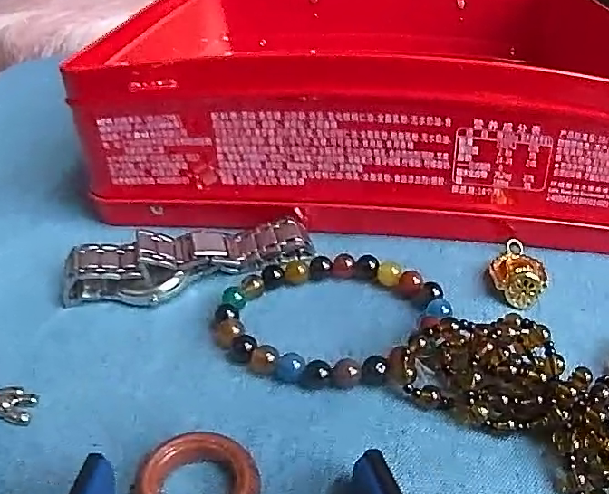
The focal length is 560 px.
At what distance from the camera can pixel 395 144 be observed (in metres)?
0.180

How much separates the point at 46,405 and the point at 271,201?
0.104m

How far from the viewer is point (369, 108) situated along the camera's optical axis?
174mm

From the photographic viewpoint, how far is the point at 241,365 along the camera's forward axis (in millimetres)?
155

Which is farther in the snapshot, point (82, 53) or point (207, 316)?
point (82, 53)

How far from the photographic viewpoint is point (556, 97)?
0.162 m

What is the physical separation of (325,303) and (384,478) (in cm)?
8.0

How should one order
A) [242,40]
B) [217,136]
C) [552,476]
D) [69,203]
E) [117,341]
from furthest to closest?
1. [242,40]
2. [69,203]
3. [217,136]
4. [117,341]
5. [552,476]

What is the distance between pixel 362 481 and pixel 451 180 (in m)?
0.112

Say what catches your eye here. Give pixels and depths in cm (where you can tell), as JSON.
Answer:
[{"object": "red-brown ring", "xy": [199, 488]}, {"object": "gold charm", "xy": [517, 275], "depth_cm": 16.9}, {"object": "coloured bead bracelet", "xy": [324, 320]}, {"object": "brown bead necklace", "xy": [533, 384]}, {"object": "silver watch", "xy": [179, 263], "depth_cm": 18.2}, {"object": "open red tin", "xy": [388, 139], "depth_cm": 18.0}]

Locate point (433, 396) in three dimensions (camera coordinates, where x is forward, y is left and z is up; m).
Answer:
(0.138, -0.034, -0.038)

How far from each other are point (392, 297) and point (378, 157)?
0.046 m

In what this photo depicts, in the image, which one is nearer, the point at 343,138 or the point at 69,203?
the point at 343,138

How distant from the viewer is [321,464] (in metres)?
0.127

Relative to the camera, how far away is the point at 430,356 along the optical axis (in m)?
0.148

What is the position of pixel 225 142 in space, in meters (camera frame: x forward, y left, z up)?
(0.187, 0.026, 0.036)

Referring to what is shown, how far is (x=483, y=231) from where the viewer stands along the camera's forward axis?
0.194 metres

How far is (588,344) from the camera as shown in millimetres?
156
